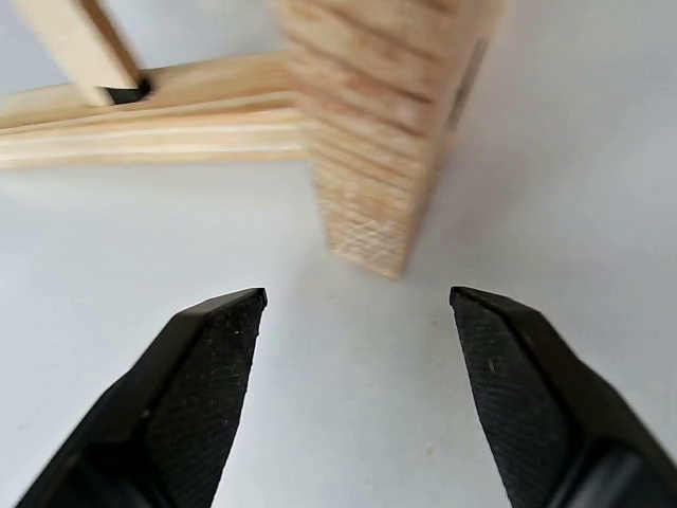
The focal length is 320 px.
Q1. Let me know the depth of pixel (235, 354). A rough figure will do. Don't use digits.
A1. three inches

Q2. What's the depth to pixel (415, 442)? A rough figure will do. Don't use digits.
A2. four inches

Q3. From where this photo was taken, how far away is pixel (556, 381)? A rough figure will do. Don't use digits.
A3. two inches

Q4. Say whether pixel (227, 331) is located less than 7 inches from the camera that shot this. Return a boolean.
A4. true

Q5. the camera and pixel (348, 175) less than 6 inches apart? Return a boolean.
A5. true

Q6. Distance of pixel (348, 175) relative to pixel (188, 363)? A rough figure will do. Don't use digits.
A6. two inches

Q7. Is pixel (188, 363) less than 3.7 inches from the camera? Return a boolean.
A7. true

